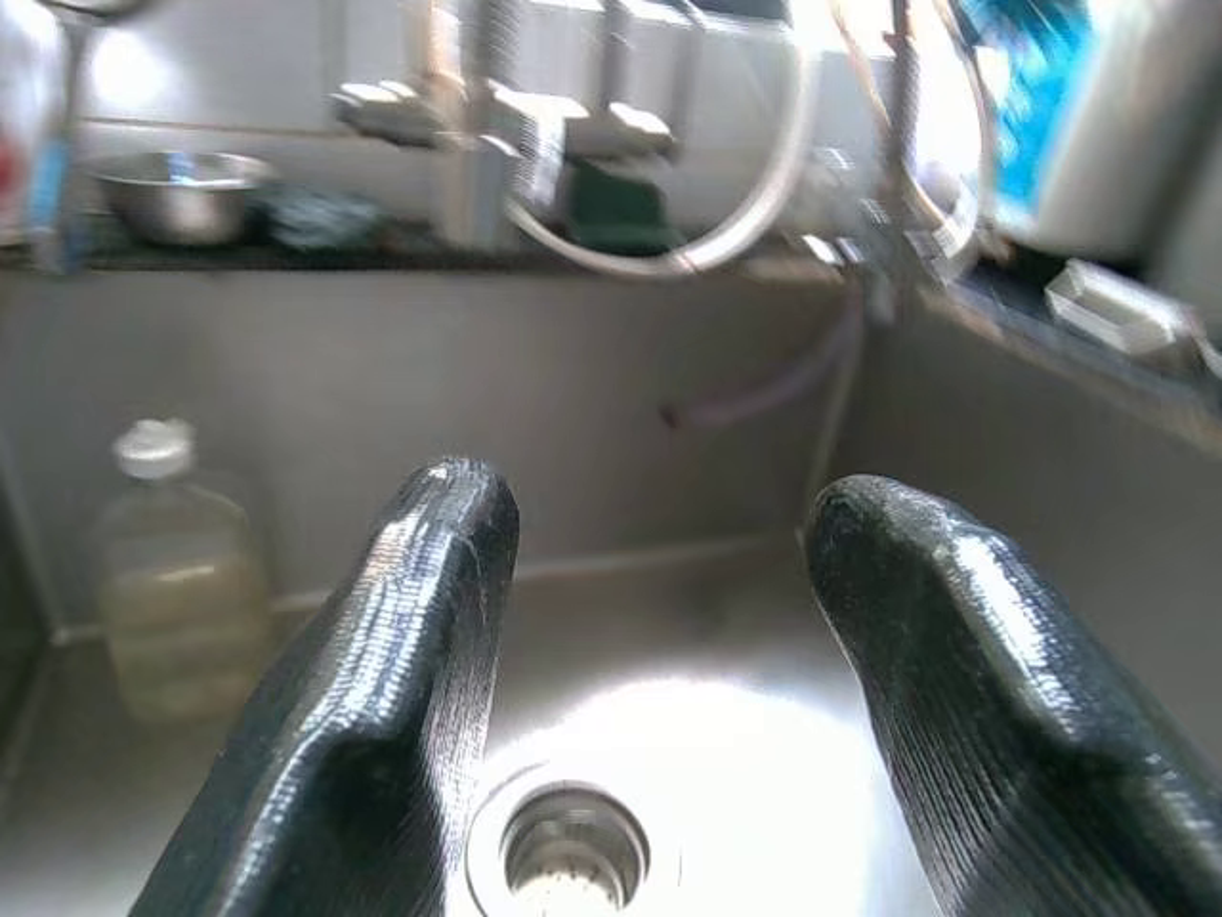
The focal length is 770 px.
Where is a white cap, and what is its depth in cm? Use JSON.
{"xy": [155, 449], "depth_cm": 34.5}
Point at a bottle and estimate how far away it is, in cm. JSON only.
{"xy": [180, 572], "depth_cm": 37.8}
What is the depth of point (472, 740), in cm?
7.5
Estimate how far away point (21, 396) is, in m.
0.376
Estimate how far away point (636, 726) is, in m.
0.467
